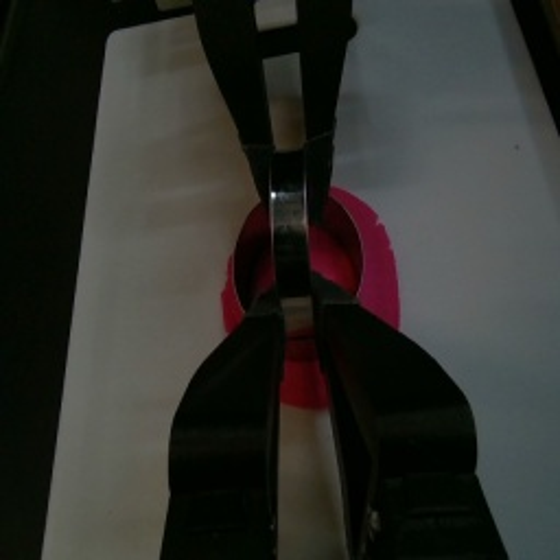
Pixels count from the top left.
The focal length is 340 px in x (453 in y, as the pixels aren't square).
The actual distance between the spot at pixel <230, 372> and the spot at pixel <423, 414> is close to 4.7 centimeters.
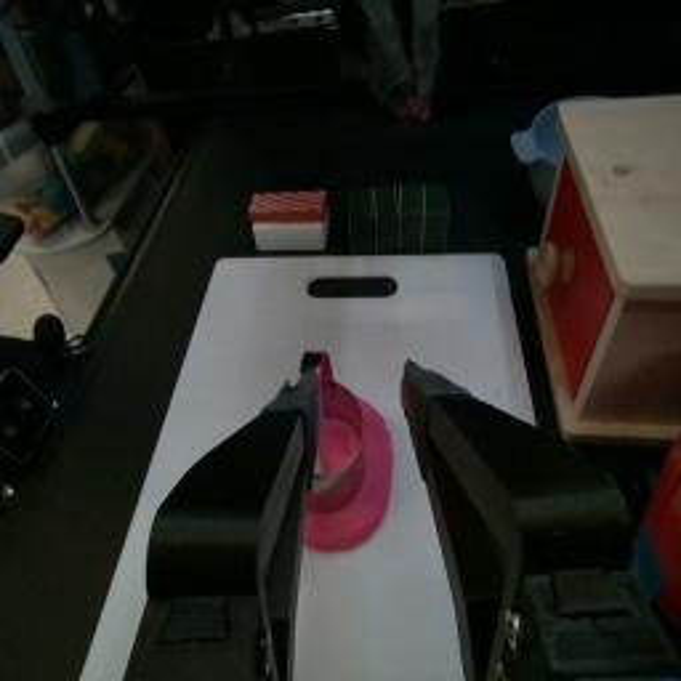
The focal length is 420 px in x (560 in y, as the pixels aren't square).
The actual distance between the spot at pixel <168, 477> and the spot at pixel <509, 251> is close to 31.5 centimeters.
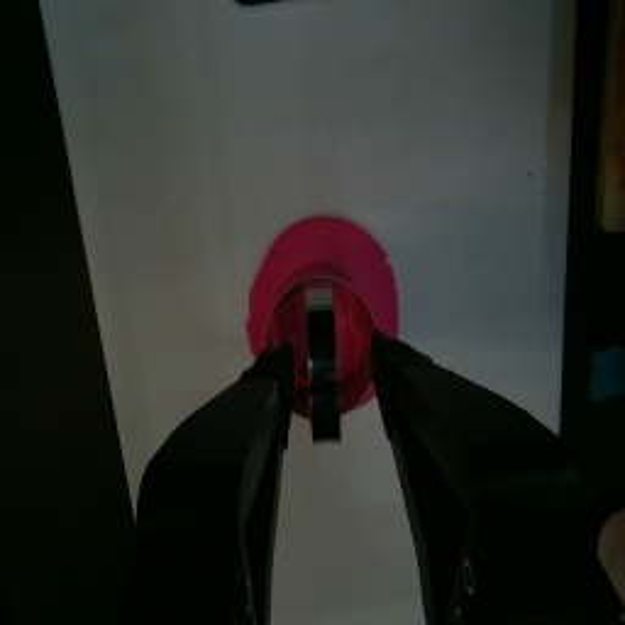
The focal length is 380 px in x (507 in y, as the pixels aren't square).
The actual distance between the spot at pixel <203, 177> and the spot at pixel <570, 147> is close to 19.5 centimeters.
